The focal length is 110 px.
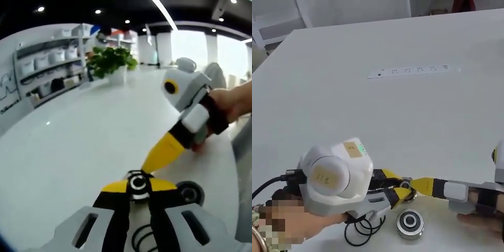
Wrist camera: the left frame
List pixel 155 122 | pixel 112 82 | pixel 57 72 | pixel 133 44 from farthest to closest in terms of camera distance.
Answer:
pixel 133 44 → pixel 57 72 → pixel 112 82 → pixel 155 122

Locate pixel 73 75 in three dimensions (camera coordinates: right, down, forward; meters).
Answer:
(-1.364, -1.279, 2.411)

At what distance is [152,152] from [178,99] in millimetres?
104

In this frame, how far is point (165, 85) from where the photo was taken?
175 mm

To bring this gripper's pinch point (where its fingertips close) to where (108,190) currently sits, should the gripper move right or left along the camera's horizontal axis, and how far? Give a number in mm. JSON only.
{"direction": "left", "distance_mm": 30}

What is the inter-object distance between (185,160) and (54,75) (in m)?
2.870

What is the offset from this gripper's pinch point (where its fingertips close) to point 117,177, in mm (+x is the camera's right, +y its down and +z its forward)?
(-27, 12, 36)

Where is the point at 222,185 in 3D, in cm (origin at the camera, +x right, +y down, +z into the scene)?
(13.2, 8.3, 9.4)

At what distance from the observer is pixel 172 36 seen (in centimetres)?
343.7

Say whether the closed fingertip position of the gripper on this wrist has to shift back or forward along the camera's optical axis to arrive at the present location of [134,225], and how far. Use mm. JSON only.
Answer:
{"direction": "back", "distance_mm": 26}

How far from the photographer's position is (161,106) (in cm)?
33.0

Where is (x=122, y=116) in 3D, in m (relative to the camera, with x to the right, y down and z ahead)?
(-0.010, -0.025, 0.309)

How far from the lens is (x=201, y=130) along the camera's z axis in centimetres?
12.9

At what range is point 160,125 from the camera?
0.800 ft

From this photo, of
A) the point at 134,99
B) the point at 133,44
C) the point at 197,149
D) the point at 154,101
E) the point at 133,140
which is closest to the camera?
the point at 197,149

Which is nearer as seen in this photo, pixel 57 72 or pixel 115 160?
pixel 115 160

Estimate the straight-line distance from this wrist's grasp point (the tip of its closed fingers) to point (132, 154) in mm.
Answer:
72

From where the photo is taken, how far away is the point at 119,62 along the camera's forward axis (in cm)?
63.8

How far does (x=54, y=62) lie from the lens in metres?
1.483

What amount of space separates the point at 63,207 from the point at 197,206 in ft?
0.531

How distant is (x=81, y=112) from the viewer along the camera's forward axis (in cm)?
39.4

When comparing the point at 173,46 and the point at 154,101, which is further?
the point at 173,46

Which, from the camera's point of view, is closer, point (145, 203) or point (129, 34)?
point (145, 203)

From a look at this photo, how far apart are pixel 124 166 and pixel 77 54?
263.4cm

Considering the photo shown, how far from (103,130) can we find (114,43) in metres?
3.767

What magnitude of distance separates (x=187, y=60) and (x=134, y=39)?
465.1 cm

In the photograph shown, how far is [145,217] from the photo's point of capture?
9.4 cm
